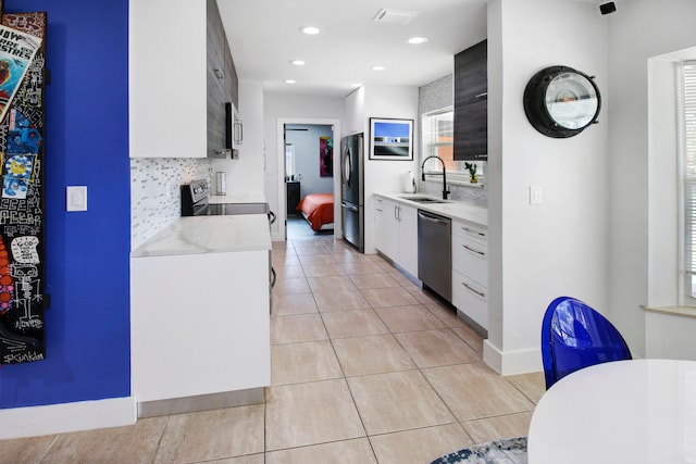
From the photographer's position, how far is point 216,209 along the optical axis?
4074 mm

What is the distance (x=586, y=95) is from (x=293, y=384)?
2.40 metres

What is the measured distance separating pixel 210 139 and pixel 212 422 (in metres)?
1.56

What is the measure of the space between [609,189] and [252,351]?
2.33 meters

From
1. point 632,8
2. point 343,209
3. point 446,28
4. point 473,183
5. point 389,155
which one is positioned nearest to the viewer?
point 632,8

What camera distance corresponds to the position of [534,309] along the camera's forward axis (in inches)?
111

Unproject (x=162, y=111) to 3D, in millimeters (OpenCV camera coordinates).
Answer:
(-884, -575, 2195)

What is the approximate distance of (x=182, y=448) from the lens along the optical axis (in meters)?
2.04

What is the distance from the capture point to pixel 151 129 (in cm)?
218

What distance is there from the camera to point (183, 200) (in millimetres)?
3520

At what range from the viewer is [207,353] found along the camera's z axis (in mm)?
2311

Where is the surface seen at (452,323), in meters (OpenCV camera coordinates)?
(0.84, 0.73, 3.70)

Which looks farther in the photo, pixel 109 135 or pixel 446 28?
pixel 446 28

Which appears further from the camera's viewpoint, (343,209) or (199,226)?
(343,209)

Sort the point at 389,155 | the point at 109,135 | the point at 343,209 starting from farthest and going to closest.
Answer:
the point at 343,209 → the point at 389,155 → the point at 109,135

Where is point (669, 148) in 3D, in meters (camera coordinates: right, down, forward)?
(1.80, -0.47, 2.57)

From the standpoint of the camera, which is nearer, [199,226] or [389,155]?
[199,226]

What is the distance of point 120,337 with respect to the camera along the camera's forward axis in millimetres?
2189

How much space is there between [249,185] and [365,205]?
1564 mm

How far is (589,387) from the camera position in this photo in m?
1.14

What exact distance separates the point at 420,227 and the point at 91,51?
321 centimetres

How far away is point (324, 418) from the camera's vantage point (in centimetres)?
229

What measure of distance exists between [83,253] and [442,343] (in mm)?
2314
